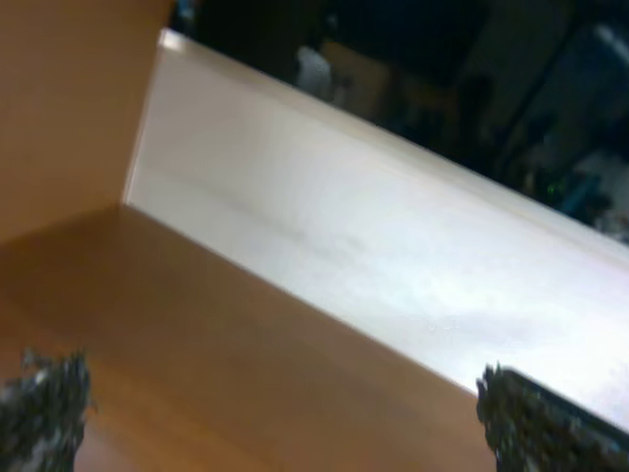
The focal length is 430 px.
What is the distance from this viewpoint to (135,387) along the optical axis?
1.767 feet

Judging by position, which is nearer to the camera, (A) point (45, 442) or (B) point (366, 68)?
(A) point (45, 442)

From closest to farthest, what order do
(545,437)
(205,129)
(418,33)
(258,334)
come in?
1. (545,437)
2. (258,334)
3. (418,33)
4. (205,129)

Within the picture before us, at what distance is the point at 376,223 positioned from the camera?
843 millimetres

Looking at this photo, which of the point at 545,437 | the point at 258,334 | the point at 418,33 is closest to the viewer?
the point at 545,437

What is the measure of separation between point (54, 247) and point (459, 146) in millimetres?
760

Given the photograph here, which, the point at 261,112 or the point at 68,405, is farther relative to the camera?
the point at 261,112

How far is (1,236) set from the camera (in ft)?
2.184

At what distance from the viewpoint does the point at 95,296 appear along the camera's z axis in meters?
0.648

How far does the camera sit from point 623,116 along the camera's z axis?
0.766 metres

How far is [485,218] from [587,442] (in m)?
0.775

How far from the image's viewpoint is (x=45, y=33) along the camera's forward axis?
0.586 metres

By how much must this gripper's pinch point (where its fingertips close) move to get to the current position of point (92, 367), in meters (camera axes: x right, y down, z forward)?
(-0.283, 0.137, 0.440)

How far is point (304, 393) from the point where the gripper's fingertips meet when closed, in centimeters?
61.0

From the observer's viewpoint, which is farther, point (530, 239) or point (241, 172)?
point (241, 172)

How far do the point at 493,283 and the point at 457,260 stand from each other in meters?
0.079

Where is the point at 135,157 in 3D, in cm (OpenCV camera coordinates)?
(-39.7, -17.3, 92.3)

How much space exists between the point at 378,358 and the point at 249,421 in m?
0.344

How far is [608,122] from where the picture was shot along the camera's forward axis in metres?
0.773

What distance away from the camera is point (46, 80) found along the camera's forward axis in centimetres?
62.1

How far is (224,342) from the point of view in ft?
2.258

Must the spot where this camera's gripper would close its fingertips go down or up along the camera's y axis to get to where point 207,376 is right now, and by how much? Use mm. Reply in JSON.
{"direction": "down", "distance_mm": 170}

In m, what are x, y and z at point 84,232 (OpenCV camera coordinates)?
(-0.437, -0.006, 0.785)

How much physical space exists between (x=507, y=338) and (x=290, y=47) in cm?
71.7

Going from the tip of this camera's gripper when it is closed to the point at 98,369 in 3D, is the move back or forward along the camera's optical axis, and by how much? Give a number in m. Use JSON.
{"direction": "forward", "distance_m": 0.443}

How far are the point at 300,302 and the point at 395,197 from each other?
0.293 metres

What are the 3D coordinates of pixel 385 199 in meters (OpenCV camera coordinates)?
(0.136, -0.069, 0.827)
